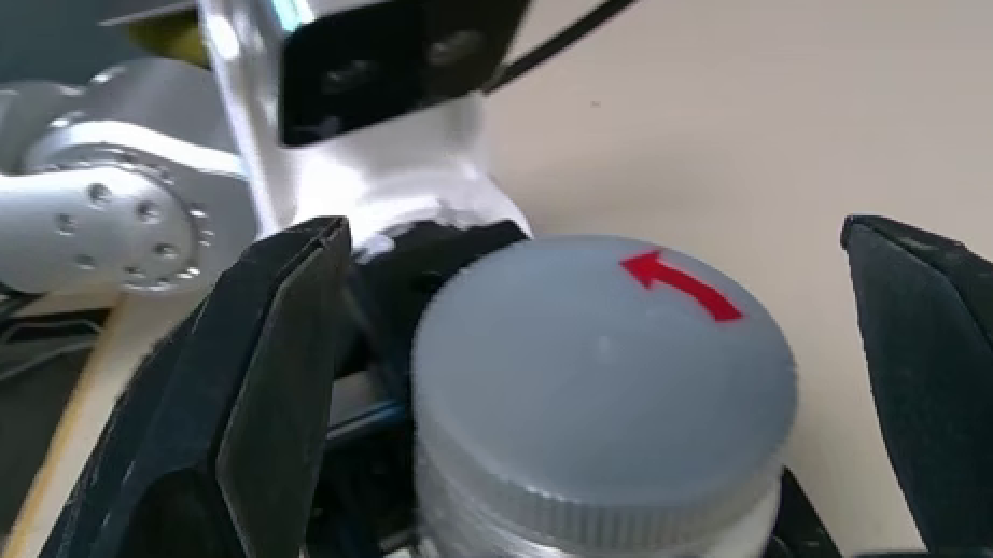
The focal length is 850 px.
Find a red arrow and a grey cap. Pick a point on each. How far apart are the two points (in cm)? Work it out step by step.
Red arrow: at (645, 268), depth ≈ 12.4 cm
Grey cap: at (608, 386), depth ≈ 10.6 cm
Gap across the image ≈ 1.5 cm
Depth gap = 12.4 − 10.6 = 1.8 cm
Straight-line distance = √(gap across the image² + depth gap²) = √(1.5² + 1.8²) = 2.3 cm
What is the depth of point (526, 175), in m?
0.454
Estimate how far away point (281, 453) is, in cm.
9.0
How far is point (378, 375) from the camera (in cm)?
15.0
